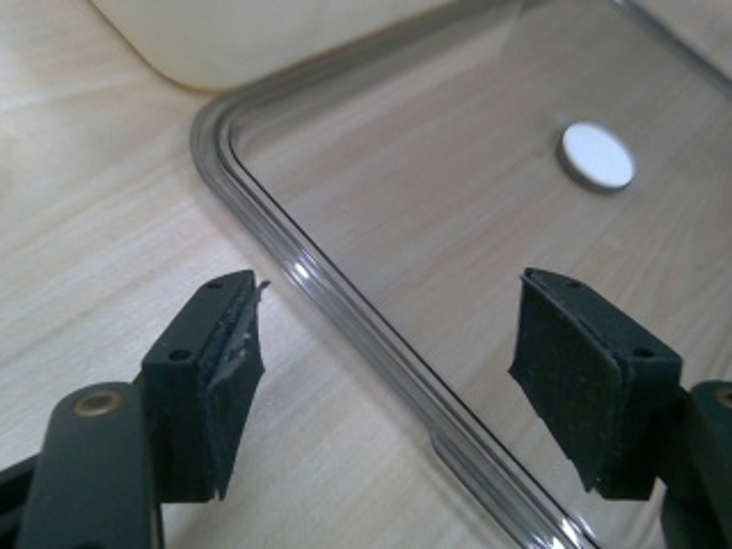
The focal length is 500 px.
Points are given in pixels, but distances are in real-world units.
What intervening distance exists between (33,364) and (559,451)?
152mm

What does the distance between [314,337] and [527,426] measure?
0.237 feet

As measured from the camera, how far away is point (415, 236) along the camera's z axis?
17.8 cm

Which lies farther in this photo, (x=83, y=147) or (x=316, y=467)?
(x=83, y=147)

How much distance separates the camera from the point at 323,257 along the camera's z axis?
16.3 cm

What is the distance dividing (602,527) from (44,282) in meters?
0.17

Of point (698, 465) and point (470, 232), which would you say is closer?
point (698, 465)

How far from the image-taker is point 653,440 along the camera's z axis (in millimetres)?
73

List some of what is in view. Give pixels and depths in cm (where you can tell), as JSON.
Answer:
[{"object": "clear lid", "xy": [451, 229]}, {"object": "wooden table", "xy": [3, 207], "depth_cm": 13.7}, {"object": "white disc", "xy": [595, 156], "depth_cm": 22.9}]

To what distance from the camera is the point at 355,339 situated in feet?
0.50

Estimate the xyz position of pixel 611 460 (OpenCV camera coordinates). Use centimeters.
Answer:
(3.6, 2.7, 7.4)

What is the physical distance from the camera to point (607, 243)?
208 mm

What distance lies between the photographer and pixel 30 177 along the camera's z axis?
14.4 cm

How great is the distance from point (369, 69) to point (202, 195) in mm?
99

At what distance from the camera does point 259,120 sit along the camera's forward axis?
18.1 centimetres

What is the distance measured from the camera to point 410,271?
0.561ft

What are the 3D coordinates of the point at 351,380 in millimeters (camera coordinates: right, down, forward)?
(-5, 31, 146)

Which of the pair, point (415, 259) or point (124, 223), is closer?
point (124, 223)
